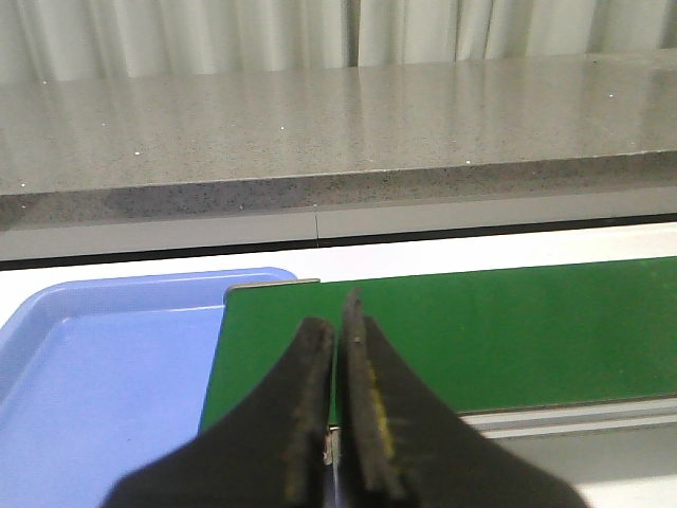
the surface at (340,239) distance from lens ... 63.6 centimeters
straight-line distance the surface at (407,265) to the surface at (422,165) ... 11.5 centimeters
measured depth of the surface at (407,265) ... 58.5 centimeters
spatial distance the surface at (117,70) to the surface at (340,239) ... 76.8 centimeters
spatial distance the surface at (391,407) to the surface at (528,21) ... 121.6 centimeters
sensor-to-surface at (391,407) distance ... 7.1 centimeters
